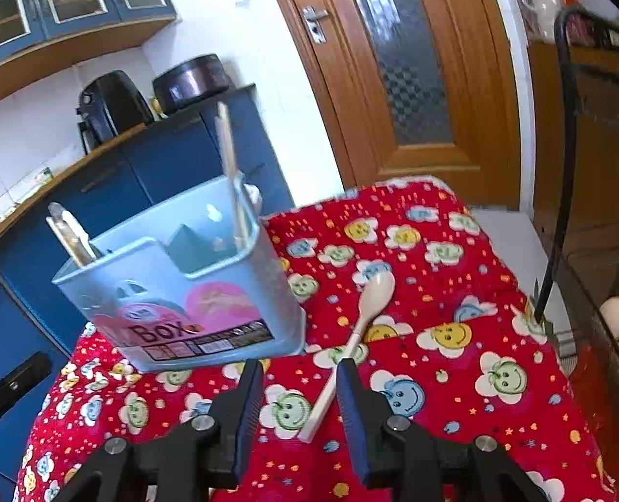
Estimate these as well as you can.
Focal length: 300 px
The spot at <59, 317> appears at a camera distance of 0.49m.
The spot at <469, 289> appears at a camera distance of 0.22m.
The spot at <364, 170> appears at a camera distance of 1.36m.
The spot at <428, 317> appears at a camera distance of 0.22m.
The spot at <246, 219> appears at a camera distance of 0.20m.
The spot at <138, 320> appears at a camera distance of 0.20m.
